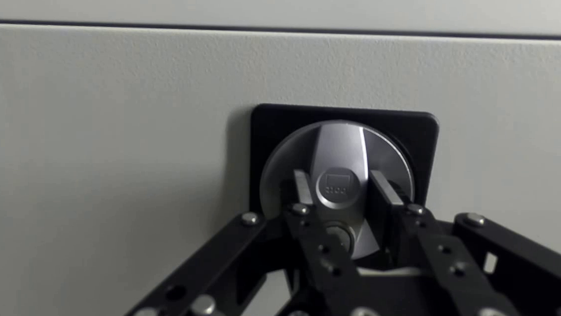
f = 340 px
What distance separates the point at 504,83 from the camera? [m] about 0.17 meters
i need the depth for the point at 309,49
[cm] about 18 centimeters
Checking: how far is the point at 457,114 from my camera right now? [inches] about 7 inches
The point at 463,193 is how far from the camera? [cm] about 18 centimeters
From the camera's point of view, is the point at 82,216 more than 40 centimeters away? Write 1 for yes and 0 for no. 0
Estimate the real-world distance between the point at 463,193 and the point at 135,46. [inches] about 8 inches
